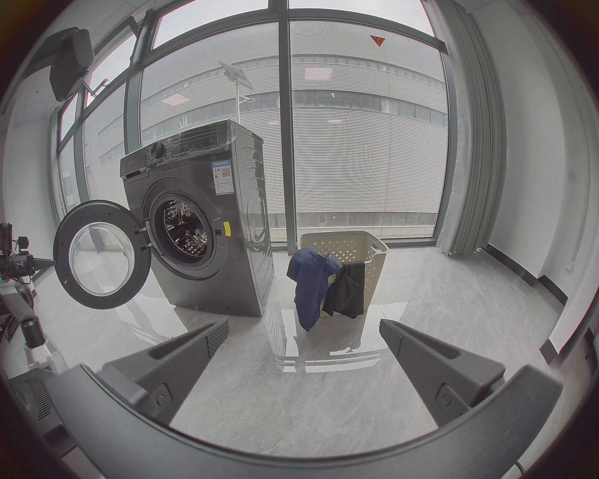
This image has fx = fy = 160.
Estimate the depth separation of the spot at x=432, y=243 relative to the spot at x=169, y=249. 28.3 inches
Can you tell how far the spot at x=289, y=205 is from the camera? 45.0 inches
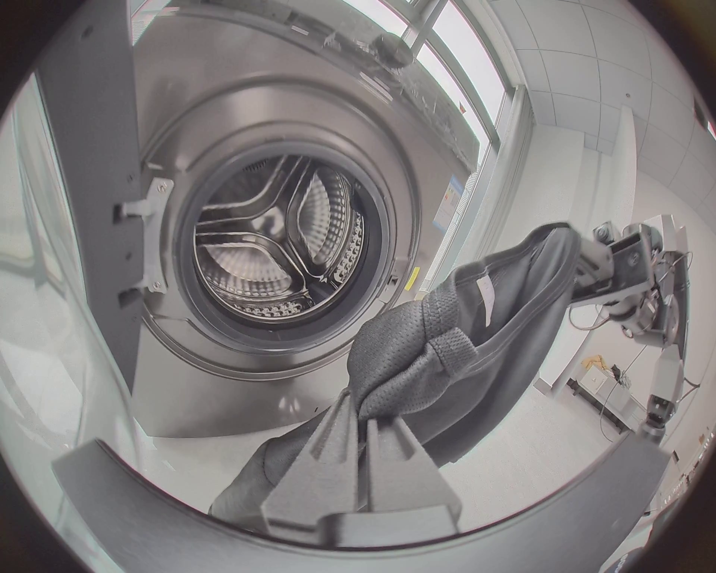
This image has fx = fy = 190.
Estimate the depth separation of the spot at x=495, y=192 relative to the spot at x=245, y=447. 46.2 inches
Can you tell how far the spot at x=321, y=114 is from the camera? 7.1 inches
